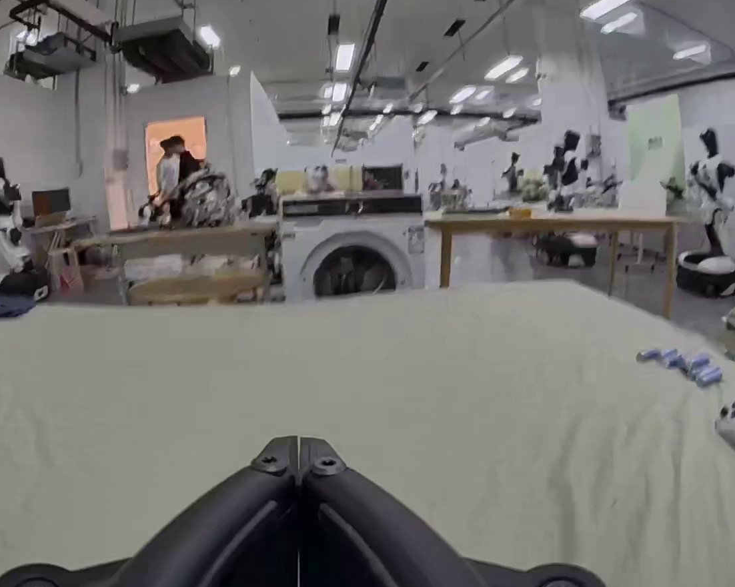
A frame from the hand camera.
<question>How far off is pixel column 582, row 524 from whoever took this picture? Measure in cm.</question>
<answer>29.0 cm.</answer>
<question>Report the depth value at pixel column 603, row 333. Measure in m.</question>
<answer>0.727 m.</answer>
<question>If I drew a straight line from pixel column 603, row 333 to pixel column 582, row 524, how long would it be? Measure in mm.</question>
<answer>543 mm.</answer>
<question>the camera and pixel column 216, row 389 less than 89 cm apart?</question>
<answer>Yes.</answer>
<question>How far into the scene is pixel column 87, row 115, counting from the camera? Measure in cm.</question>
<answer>447.5 cm.</answer>
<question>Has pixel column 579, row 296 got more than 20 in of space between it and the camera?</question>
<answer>Yes.</answer>
